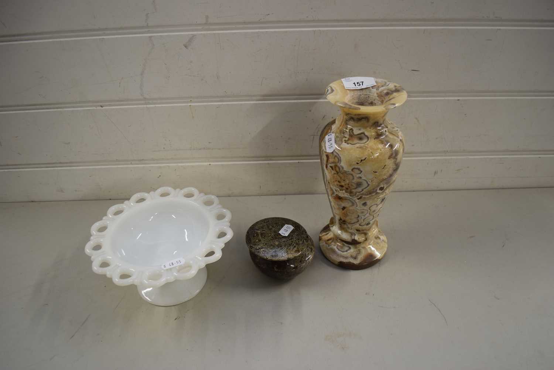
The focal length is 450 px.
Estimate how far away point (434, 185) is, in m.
0.74
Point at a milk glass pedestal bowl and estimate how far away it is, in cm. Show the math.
Pixel: (161, 243)
Endpoints: (92, 259), (229, 225)
Apparent size = √((229 − 92)² + (259 − 225)²) = 141 px
Physical size ≈ 18.0 cm
Depth = focal length × physical size / apparent size = 450 × 18.0 / 141 = 57.4 cm
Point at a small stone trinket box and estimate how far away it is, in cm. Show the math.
Pixel: (280, 247)
Endpoints: (248, 229), (309, 263)
Apparent size = √((309 − 248)² + (263 − 229)²) = 70 px
Physical size ≈ 8.7 cm
Depth = focal length × physical size / apparent size = 450 × 8.7 / 70 = 55.9 cm
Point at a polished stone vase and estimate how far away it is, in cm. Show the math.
Pixel: (359, 170)
Endpoints: (349, 266), (375, 78)
Apparent size = √((375 − 349)² + (266 − 78)²) = 190 px
Physical size ≈ 22.7 cm
Depth = focal length × physical size / apparent size = 450 × 22.7 / 190 = 53.8 cm
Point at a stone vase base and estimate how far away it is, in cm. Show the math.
Pixel: (353, 248)
Endpoints: (320, 246), (386, 249)
Apparent size = √((386 − 320)² + (249 − 246)²) = 66 px
Physical size ≈ 8.9 cm
Depth = focal length × physical size / apparent size = 450 × 8.9 / 66 = 60.7 cm
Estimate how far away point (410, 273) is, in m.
0.59
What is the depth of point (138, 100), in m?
0.64
